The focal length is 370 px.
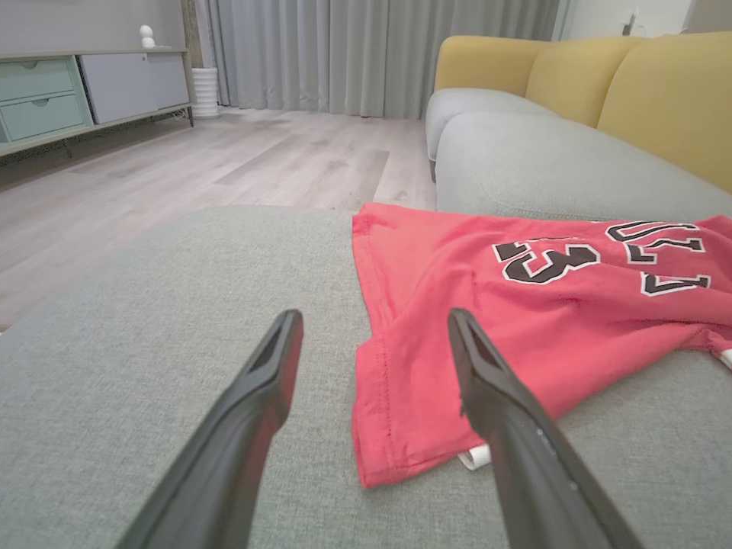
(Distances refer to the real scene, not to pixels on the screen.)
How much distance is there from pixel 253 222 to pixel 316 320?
215mm

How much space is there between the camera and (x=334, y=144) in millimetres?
2456

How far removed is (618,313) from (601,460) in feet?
0.368

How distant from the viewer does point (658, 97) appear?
111.0 cm

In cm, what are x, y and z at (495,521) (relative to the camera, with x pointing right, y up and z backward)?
(5.8, -11.0, -15.7)

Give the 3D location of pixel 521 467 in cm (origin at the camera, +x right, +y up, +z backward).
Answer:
(2.8, -3.5, -6.4)

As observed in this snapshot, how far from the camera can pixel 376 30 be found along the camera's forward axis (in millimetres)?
3243

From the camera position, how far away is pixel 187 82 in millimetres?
2640

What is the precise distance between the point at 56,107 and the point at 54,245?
0.957m

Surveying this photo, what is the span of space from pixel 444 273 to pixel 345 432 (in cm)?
14.0

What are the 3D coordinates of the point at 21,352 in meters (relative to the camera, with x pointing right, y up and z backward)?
(-0.235, -0.053, -0.246)

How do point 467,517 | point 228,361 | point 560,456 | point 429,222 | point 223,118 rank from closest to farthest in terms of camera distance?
1. point 560,456
2. point 467,517
3. point 228,361
4. point 429,222
5. point 223,118

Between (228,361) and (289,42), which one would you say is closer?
(228,361)

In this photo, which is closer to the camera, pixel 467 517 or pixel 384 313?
pixel 467 517

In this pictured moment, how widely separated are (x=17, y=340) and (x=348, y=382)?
242 mm

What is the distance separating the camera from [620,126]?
130.4 cm

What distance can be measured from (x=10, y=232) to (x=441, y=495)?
5.283ft

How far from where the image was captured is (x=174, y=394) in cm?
21.4

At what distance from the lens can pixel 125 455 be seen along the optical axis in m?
0.183

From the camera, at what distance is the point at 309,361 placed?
23.4 cm

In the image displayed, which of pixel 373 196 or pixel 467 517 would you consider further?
pixel 373 196

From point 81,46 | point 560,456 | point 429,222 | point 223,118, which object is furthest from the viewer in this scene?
point 223,118

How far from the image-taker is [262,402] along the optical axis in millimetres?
75
